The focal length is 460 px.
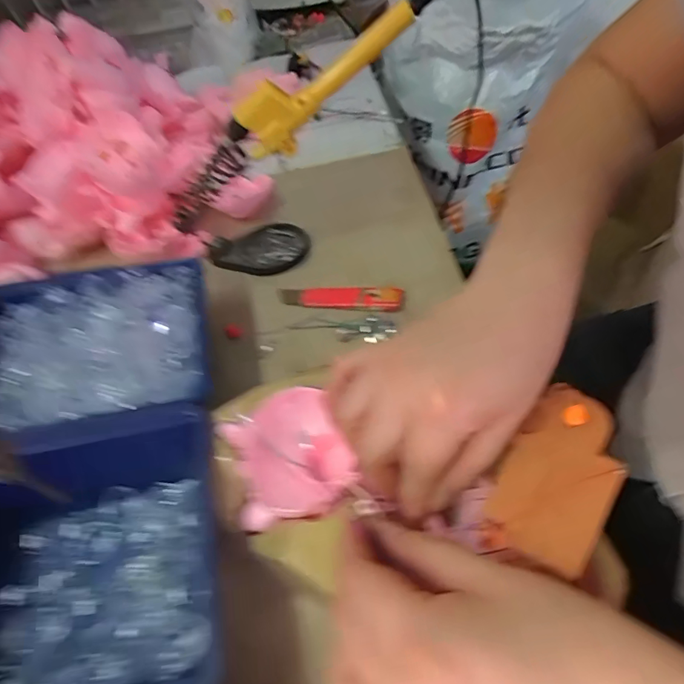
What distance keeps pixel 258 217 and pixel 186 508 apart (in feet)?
0.981

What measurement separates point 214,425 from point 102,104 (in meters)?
0.423

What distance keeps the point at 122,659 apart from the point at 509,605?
0.648ft

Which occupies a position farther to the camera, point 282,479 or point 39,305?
point 39,305

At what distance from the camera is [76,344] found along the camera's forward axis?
12.41 inches

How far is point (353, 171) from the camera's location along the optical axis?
1.670 feet

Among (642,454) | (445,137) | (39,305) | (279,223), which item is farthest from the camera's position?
(445,137)

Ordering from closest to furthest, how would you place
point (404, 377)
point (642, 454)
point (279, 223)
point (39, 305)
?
point (404, 377), point (642, 454), point (39, 305), point (279, 223)

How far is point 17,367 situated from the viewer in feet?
0.997

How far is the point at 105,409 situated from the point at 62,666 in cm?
13.2

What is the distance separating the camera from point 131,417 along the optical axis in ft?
0.892

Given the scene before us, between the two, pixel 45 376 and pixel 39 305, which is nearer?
pixel 45 376

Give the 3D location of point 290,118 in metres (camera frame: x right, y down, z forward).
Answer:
(-0.039, -0.169, 0.346)

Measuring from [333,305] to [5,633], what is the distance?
288 millimetres

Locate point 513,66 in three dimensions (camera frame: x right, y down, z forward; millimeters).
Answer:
(245, -395, 654)

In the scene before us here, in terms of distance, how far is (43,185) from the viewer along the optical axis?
1.436 feet

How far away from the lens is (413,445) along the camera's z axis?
20.2 centimetres

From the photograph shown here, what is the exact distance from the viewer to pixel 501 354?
0.647 feet

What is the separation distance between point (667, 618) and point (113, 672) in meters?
0.306

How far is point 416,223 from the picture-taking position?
0.449m

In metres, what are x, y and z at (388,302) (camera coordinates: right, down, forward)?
(0.037, -0.032, 0.367)

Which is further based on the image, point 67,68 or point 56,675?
point 67,68

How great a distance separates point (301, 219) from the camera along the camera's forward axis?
0.465m
